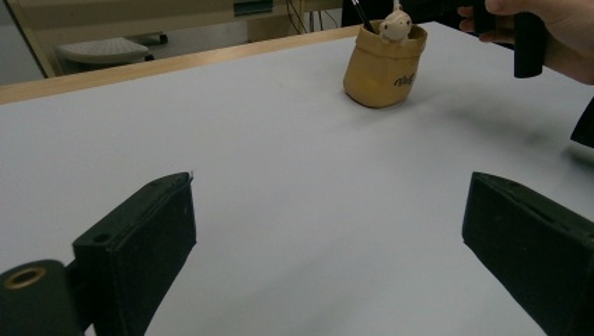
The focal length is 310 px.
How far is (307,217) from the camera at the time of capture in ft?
0.74

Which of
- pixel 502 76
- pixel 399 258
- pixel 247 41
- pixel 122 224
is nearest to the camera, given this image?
pixel 122 224

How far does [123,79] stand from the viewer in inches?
16.06

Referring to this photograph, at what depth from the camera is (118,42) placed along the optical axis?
1.65m

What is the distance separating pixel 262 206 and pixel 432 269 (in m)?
0.13

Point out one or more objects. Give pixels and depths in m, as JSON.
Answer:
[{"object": "cup", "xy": [384, 69], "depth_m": 0.322}]

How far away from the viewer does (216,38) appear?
7.007 feet

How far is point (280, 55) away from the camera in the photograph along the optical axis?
455mm

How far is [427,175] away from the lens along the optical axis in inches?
10.63

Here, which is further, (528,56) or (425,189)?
(528,56)

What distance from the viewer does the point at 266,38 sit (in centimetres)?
194.8

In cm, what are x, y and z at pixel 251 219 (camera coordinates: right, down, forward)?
(-3.4, 3.7, 22.2)

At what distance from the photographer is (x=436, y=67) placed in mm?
455

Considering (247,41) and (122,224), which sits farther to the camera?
(247,41)

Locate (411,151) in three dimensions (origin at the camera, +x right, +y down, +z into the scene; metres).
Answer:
(0.110, -0.016, 0.296)

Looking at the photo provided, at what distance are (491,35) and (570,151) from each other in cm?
14.6

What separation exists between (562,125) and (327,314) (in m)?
0.37

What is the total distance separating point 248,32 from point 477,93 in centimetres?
204.0
